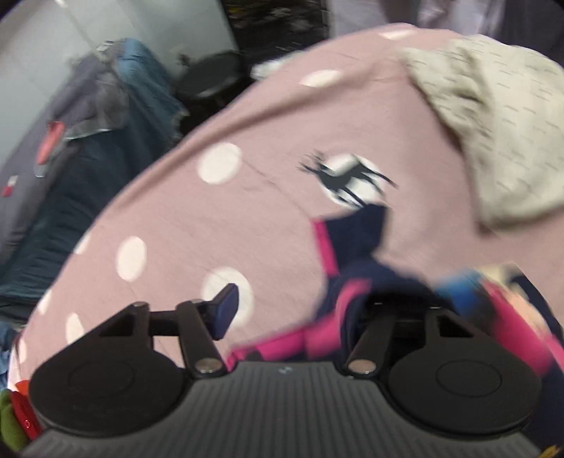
1. How much depth separates the cream speckled garment at (494,123) from the pink dotted bedsheet at (176,211)?
approx. 16.0 centimetres
2. How far does pixel (383,191) lie from the point of view of this shot?
approx. 28.4 centimetres
3. nearer the camera? pixel (305,295) or pixel (469,384)
pixel (469,384)
4. Pixel (254,19) and pixel (265,429): which is further from the camera?
pixel (254,19)
5. Between pixel (265,429) and the cream speckled garment at (494,123), what's the distance?
approx. 29.1 centimetres
6. Which has more distance from the camera: pixel (174,127) or pixel (148,352)?
pixel (174,127)
